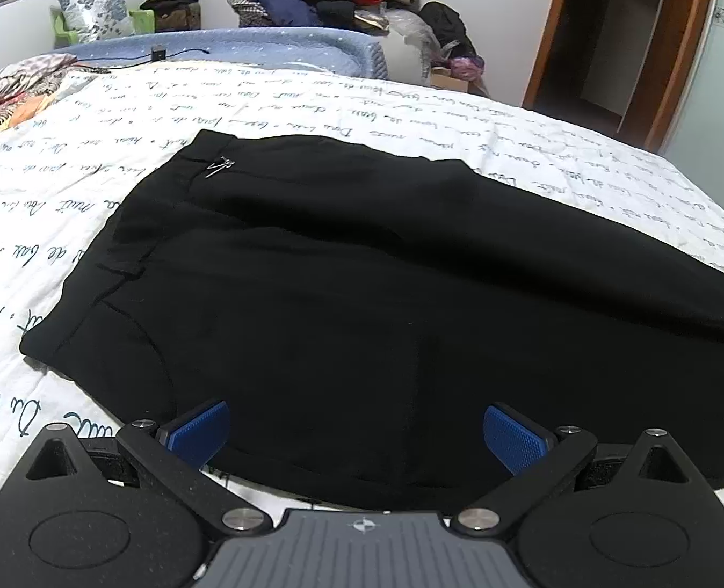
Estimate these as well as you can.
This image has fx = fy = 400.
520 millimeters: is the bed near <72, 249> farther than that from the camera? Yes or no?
no
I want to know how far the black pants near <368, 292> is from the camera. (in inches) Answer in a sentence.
Relative to the camera, the black pants near <368, 292> sits at a depth of 11.7 inches.
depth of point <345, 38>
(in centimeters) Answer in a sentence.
In this image, the depth of point <345, 38> is roughly 99.7 centimeters.
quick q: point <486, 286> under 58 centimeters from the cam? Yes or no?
yes
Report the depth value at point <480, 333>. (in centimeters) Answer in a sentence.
The camera sees point <480, 333> at a depth of 28.1 centimeters.
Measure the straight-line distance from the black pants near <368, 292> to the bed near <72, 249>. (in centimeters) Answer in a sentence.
The vector from the black pants near <368, 292> to the bed near <72, 249> has a length of 27.9 centimeters.
